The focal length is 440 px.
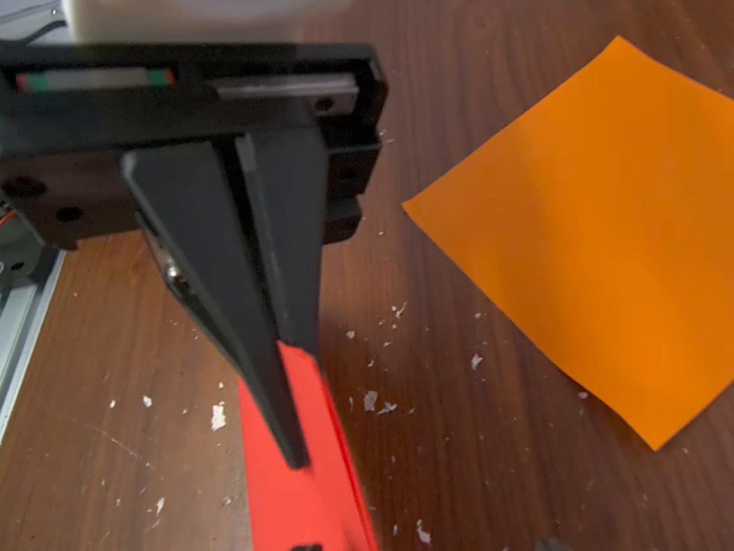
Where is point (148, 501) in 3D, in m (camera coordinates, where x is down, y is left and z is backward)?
(0.112, 0.114, -0.233)

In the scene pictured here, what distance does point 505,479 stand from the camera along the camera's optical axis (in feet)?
0.613

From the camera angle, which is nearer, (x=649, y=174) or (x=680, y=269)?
(x=680, y=269)

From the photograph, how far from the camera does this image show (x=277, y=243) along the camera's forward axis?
119mm

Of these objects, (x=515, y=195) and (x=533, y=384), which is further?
(x=515, y=195)

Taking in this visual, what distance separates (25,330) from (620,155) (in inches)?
16.38

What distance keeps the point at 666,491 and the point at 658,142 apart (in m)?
0.193

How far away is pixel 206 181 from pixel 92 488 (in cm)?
21.5

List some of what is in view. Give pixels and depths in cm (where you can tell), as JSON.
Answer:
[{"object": "red sheet", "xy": [306, 489]}, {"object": "orange paper square", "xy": [658, 232], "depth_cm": 22.9}]

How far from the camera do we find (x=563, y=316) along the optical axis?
0.220 meters

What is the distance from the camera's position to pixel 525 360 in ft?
0.700

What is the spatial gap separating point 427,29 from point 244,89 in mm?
309

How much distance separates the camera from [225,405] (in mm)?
250

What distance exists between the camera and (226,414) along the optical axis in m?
0.247

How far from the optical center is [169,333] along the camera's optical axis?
0.291 m

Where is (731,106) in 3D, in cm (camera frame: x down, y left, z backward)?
(-9.7, -22.5, -26.0)

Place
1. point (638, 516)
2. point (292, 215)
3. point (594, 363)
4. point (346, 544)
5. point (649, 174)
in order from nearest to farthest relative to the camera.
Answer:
1. point (346, 544)
2. point (292, 215)
3. point (638, 516)
4. point (594, 363)
5. point (649, 174)

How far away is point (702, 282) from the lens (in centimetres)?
20.8
